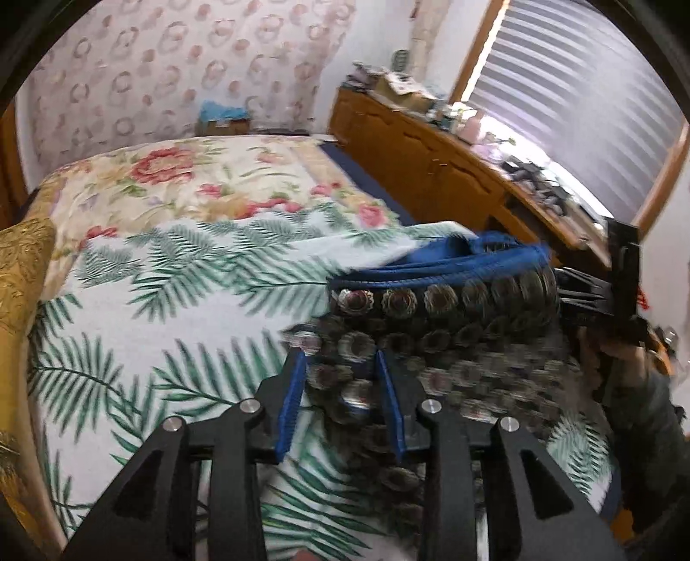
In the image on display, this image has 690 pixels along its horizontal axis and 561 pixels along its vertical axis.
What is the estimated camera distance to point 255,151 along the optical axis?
3.175 feet

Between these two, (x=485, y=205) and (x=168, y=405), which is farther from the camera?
(x=485, y=205)

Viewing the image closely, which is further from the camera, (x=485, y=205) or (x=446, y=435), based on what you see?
(x=485, y=205)

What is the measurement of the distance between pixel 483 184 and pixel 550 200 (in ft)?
1.163

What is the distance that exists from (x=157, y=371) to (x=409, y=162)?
5.152ft

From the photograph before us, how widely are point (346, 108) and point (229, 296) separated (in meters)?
2.025

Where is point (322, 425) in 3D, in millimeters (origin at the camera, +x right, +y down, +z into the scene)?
(-13, 84, 145)

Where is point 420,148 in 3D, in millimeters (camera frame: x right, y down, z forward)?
(436, -777, 1302)

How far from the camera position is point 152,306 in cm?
15.8

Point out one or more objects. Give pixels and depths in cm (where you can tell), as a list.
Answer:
- dark patterned garment (436, 341)
- palm-leaf blanket (142, 328): 14.5 cm

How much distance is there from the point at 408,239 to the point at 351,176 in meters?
0.823

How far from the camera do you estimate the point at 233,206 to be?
68.2cm

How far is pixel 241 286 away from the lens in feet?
0.637

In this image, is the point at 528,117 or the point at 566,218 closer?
the point at 566,218

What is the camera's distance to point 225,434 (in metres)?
0.061

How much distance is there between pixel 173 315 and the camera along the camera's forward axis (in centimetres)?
16.0

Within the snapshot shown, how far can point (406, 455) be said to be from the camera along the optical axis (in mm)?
61

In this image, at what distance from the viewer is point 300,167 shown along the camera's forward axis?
96.0 centimetres
